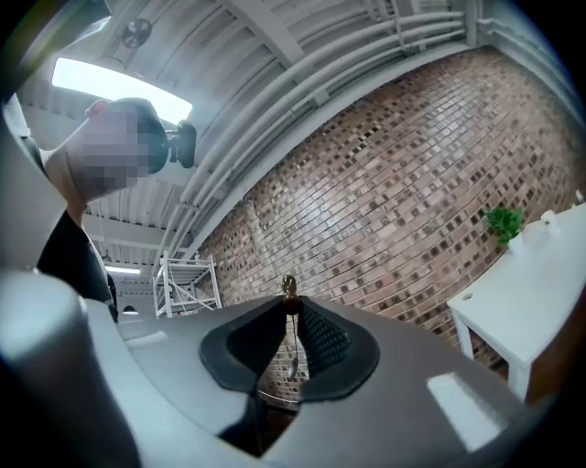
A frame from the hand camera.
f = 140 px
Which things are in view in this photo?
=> A person with a blurred face, a brick wall, a white table, a green plant, a white metal rack, ceiling lights, pipes and a gripper are in view.
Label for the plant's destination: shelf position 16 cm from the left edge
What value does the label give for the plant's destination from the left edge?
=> 16 cm
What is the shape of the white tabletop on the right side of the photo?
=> Roughly rectangular
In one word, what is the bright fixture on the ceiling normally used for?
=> Lighting
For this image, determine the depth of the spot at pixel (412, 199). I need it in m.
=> Approximately 0.659 m.
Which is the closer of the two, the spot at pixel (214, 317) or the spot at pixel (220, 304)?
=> The spot at pixel (214, 317) is nearer.
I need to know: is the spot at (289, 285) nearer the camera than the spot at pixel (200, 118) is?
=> yep
